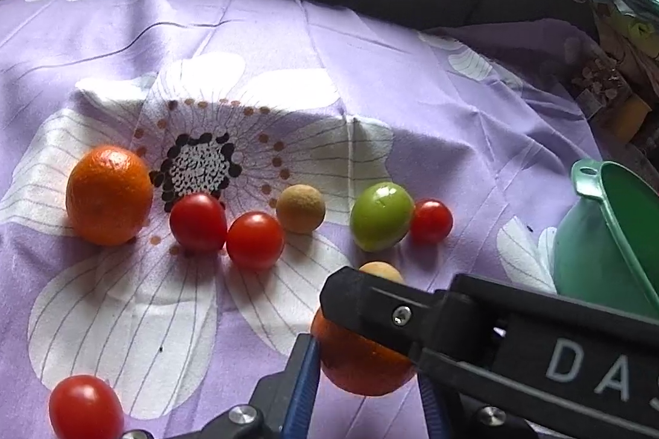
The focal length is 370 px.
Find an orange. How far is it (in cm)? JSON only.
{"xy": [110, 189], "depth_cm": 12.7}
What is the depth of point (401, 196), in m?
0.200
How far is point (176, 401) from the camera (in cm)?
12.6
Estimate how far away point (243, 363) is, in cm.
14.9
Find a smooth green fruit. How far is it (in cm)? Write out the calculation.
Pixel: (381, 213)
Edges: (353, 238), (408, 194)
Size in pixels = √((408 − 353)² + (238 − 194)²) = 70 px
Real size ≈ 4.0 cm
Distance = focal length × real size / size in pixels = 370 × 4.0 / 70 = 21.1 cm
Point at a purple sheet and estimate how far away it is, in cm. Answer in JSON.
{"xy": [268, 93], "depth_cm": 21.6}
